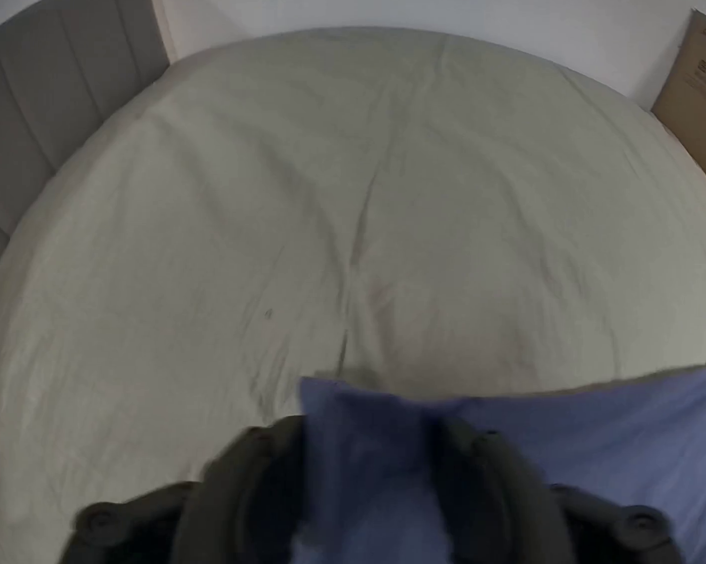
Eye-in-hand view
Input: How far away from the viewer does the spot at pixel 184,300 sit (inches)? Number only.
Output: 5.0
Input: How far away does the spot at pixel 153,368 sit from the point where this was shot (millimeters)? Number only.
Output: 109
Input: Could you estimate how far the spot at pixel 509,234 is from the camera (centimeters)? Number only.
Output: 13.6
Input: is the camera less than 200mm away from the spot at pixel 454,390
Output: Yes
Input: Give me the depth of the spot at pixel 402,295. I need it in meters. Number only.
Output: 0.120
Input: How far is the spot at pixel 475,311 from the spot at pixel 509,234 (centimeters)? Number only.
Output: 5.4
